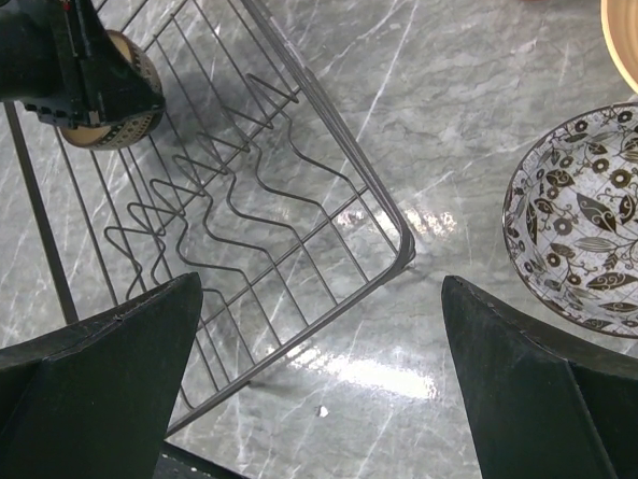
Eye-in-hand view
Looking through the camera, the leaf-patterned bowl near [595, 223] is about 247 mm away.
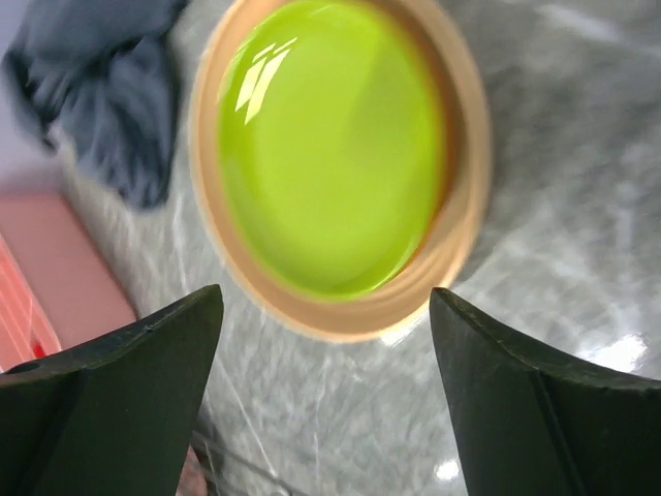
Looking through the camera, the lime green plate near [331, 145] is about 206 mm away.
